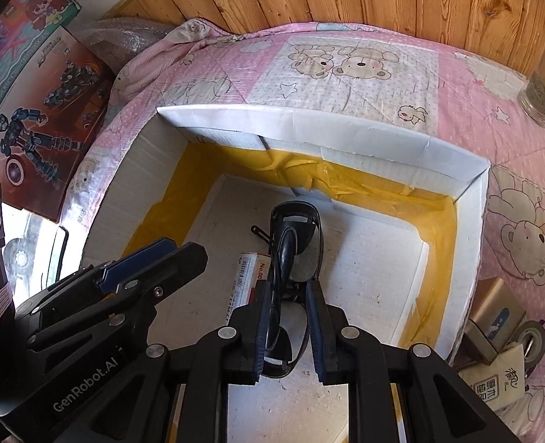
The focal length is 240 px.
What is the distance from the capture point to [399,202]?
13.8 cm

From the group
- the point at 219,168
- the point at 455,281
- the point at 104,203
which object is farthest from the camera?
the point at 219,168

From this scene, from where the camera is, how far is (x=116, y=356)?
59mm

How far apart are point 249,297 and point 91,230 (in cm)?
13.6

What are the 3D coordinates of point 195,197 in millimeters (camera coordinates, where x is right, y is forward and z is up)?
(-78, 232, 24)

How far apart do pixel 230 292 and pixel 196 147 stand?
0.140 m

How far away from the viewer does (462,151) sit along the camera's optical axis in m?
0.074

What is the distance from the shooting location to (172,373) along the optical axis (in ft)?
0.205

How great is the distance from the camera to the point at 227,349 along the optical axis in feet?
0.234

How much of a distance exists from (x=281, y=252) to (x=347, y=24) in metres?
0.394

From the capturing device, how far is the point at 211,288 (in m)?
0.229

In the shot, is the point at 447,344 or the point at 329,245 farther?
the point at 329,245

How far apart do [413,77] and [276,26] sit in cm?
28.6

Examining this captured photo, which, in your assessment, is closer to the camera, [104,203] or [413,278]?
[104,203]

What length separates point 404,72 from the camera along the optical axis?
233 millimetres

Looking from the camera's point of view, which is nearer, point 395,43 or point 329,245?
point 329,245

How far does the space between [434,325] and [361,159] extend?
0.323ft

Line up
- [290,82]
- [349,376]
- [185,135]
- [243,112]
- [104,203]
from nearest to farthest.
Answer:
[349,376] → [243,112] → [104,203] → [185,135] → [290,82]

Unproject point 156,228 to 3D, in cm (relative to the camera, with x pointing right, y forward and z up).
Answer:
(-10.7, 20.0, -0.6)

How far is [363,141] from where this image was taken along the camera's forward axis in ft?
0.332

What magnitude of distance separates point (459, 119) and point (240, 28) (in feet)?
1.441

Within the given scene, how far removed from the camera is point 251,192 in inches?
9.52

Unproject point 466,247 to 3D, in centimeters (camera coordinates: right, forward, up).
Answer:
(8.8, 8.2, -1.1)
